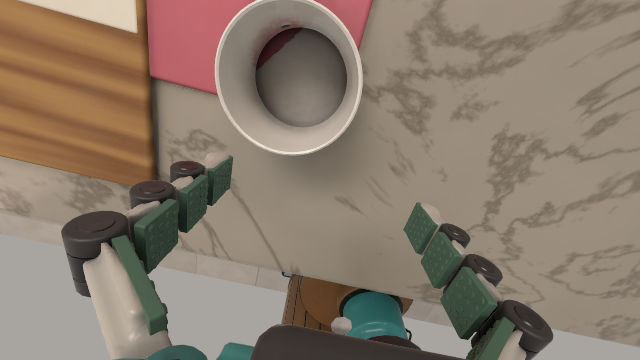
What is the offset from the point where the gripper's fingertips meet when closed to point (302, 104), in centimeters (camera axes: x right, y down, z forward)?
(-2.2, -9.5, 11.7)

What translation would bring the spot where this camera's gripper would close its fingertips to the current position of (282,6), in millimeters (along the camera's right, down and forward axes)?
(-29, -133, 17)

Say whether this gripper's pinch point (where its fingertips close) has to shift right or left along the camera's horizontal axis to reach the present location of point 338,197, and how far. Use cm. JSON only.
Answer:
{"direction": "right", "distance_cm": 2.3}

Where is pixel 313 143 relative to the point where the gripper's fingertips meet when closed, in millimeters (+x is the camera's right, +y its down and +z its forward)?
(-8, -42, 59)

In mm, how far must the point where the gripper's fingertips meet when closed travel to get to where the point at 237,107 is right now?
115

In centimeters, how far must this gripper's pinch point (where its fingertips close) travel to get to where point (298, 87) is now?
15.8

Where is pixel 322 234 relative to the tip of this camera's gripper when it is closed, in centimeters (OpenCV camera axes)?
(0.2, 7.2, 19.8)

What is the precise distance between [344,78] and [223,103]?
134mm

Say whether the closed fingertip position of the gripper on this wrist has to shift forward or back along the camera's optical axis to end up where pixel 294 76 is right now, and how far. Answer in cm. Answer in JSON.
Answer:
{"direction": "forward", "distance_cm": 10.5}

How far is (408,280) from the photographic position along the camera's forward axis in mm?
381

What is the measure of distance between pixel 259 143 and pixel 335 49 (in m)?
0.133

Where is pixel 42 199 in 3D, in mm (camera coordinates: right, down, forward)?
(-399, 28, 338)

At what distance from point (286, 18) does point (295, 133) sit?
101mm

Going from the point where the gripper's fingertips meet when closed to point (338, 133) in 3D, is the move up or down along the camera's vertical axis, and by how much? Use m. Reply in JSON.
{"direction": "up", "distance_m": 0.047}

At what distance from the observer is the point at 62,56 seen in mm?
248

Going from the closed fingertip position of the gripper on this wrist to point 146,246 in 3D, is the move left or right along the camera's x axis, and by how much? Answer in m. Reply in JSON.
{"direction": "left", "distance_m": 0.060}

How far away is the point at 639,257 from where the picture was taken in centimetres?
34.7

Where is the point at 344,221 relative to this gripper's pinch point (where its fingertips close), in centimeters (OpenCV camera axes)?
(3.3, 5.0, 18.8)

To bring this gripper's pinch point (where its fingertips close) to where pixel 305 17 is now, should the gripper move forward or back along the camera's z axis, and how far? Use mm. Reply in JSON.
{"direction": "forward", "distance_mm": 44}

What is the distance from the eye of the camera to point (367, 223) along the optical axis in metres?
0.337
